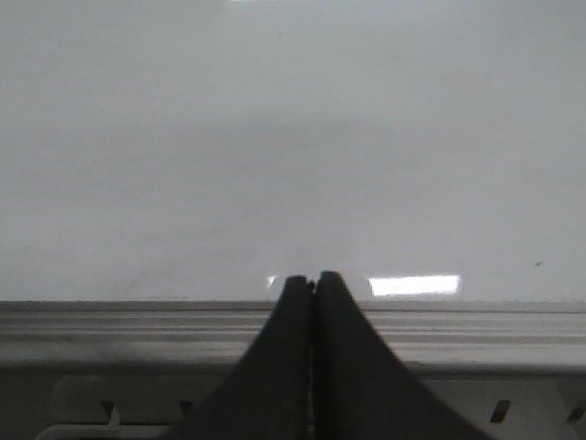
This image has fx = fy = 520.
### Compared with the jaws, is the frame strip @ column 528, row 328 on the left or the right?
Right.

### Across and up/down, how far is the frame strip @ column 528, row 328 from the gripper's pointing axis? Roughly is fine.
Right by 0.06 metres, down by 0.03 metres.

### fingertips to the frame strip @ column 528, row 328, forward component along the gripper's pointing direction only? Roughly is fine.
0.03 metres.

